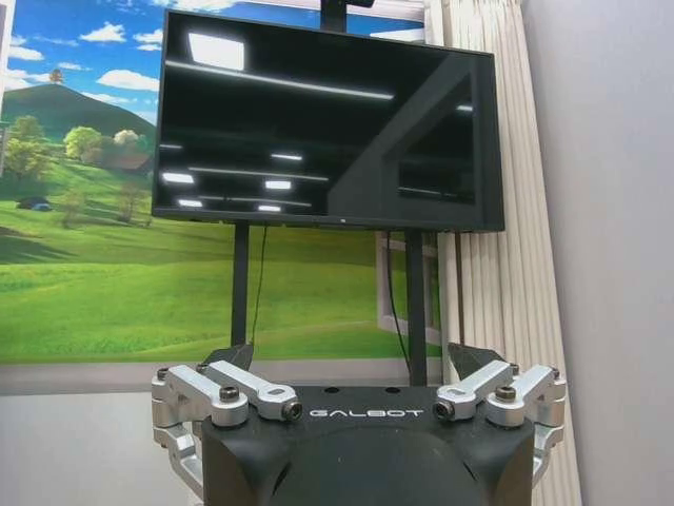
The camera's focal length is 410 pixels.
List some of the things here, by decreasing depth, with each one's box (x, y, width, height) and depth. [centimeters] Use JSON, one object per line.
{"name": "beige curtain", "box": [425, 0, 156, 506], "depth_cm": 125.3}
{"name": "green landscape mural", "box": [0, 0, 401, 364], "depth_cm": 120.6}
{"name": "black metal TV stand", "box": [231, 0, 197, 386], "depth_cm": 119.5}
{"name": "black flat-screen television", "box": [153, 12, 350, 219], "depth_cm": 108.1}

